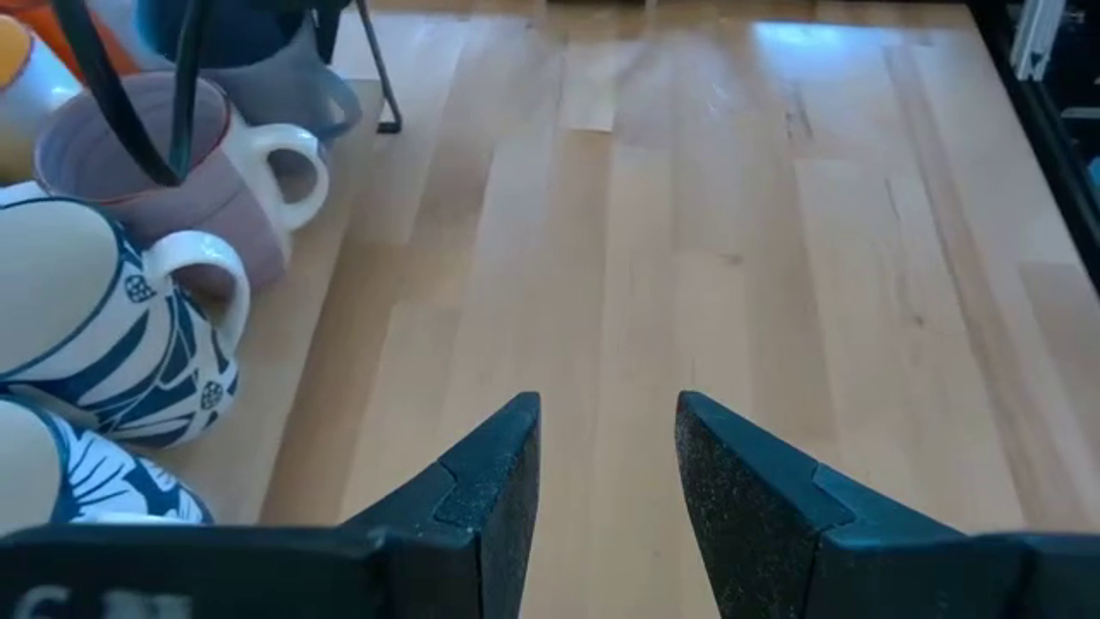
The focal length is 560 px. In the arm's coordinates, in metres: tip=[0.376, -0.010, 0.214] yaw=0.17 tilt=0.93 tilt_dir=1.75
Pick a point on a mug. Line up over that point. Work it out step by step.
Mug: pixel (116, 355)
Where the gripper would land: (581, 578)
Error right in the picture ≈ -0.181 m
Error up in the picture ≈ 0.059 m
Picture right, in the arm's axes = (cos(yaw), sin(yaw)) = (cos(0.17), sin(0.17)) = (0.986, 0.169)
Picture up, in the arm's axes = (-sin(yaw), cos(yaw)) = (-0.169, 0.986)
Move = error right × picture right + error up × picture up = -0.181 × (0.986, 0.169) + 0.059 × (-0.169, 0.986) = (-0.188, 0.028) m
New position = tip + move = (0.376, -0.010) + (-0.188, 0.028) = (0.188, 0.018) m
Distance to move = √((-0.188)² + 0.028²) = 0.190 m
Lined up before the move (within 0.02 m)? 0.190 ≥ 0.02, so no
